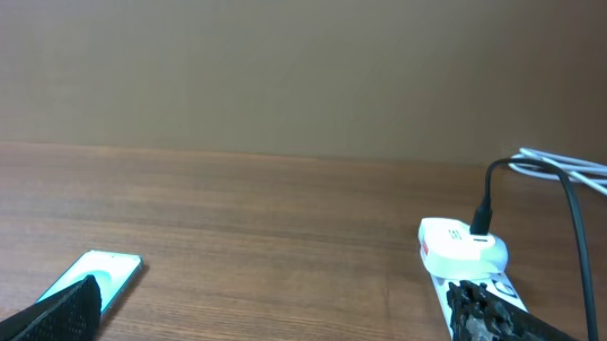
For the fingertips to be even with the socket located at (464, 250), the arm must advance 19.2 centimeters.
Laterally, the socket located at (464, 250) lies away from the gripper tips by 16.4 centimeters to the right.
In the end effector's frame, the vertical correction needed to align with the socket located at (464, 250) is 13.1 centimeters down.
